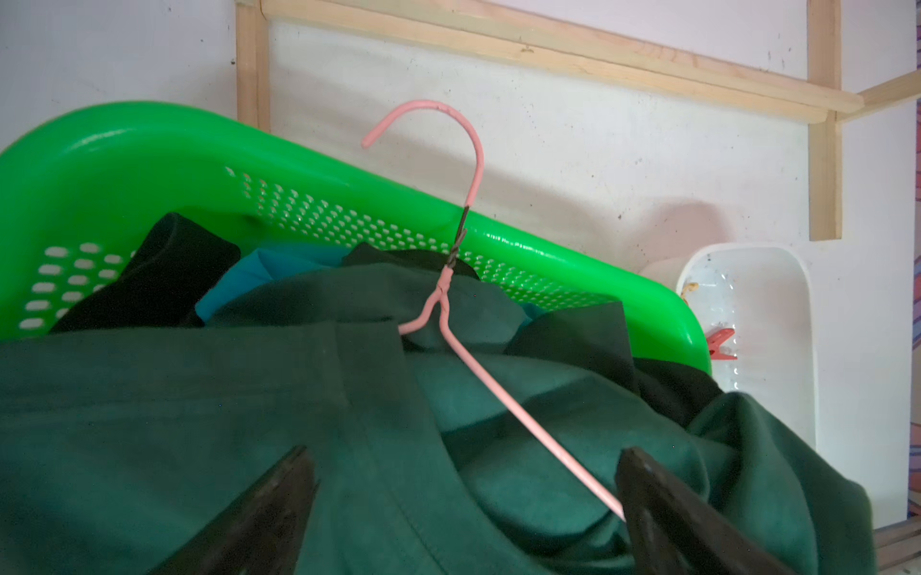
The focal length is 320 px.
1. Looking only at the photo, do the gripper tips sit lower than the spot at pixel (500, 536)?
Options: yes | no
no
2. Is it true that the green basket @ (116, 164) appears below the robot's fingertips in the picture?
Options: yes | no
no
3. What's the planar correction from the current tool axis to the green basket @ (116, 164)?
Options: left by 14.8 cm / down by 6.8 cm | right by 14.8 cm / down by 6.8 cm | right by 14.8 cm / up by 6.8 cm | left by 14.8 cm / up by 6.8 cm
left by 14.8 cm / up by 6.8 cm
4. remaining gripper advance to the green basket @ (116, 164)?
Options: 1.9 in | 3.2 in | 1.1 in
3.2 in
